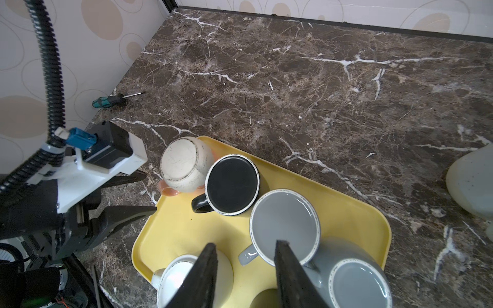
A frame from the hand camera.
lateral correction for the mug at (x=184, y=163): Left.
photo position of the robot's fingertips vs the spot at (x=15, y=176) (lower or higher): Lower.
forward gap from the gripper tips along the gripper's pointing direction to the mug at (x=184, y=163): 17.2 cm.
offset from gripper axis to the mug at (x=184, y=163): Left by 9.4 cm and down by 4.8 cm.
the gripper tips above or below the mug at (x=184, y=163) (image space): Below.
